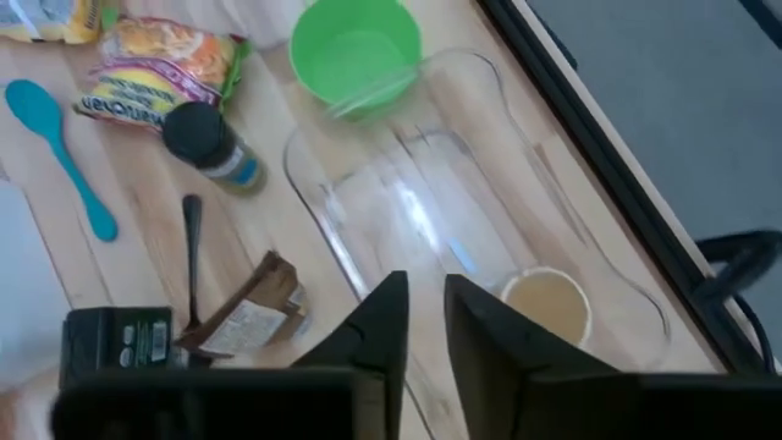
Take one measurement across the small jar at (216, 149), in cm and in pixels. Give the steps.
Physical span ≈ 3.6 cm
Opposite edges: (195, 167), (235, 134)
Span in the image = √((235 - 195)² + (167 - 134)²) = 52 px
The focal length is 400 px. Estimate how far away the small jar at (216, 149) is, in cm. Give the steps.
Distance = focal length · physical span / span in the image = 400 · 3.6 / 52 = 27.7 cm
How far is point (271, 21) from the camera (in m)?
0.409
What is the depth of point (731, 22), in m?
1.471
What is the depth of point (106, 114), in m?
0.354
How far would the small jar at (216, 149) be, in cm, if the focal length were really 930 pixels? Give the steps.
Distance = focal length · physical span / span in the image = 930 · 3.6 / 52 = 64.4 cm
